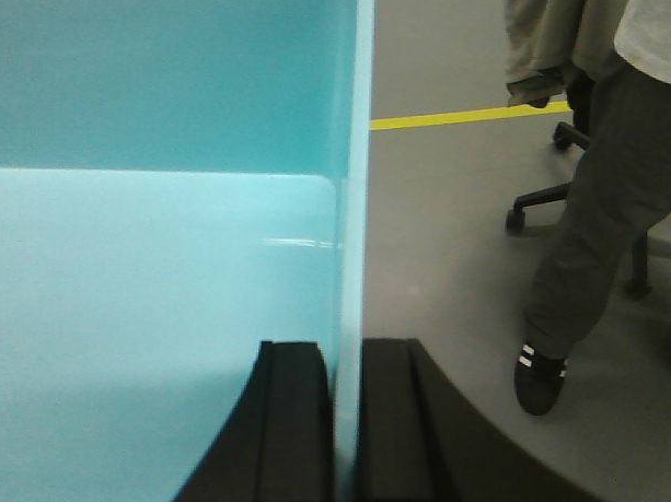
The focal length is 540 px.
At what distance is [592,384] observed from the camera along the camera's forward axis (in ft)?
4.184

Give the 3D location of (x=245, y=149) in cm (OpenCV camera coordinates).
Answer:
(-4.3, -4.9, 25.7)

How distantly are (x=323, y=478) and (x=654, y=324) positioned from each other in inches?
59.08

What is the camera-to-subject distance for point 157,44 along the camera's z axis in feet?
0.686

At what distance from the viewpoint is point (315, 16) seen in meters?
0.201

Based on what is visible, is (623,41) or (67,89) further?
(623,41)

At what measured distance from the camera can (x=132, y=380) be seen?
22.9 centimetres

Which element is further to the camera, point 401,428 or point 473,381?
point 473,381

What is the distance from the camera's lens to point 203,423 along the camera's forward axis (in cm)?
22.1

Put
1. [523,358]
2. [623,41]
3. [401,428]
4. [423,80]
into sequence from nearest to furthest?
[401,428]
[623,41]
[523,358]
[423,80]

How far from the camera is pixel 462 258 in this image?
4.866 ft

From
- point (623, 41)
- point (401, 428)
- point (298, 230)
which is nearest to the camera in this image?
point (401, 428)

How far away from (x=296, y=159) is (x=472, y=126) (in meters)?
1.698

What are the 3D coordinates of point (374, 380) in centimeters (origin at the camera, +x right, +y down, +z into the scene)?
(0.7, 2.3, 9.7)

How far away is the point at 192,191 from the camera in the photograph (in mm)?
258

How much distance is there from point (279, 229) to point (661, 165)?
2.357 ft

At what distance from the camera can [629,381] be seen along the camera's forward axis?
1266 millimetres

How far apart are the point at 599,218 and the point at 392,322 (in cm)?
58.7

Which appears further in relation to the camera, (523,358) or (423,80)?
(423,80)

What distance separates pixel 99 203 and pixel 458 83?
6.318 ft

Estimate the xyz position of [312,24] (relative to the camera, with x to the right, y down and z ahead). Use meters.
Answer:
(-0.009, -0.086, 0.203)

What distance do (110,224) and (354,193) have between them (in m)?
0.167

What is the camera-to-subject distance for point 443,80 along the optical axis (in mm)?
2015
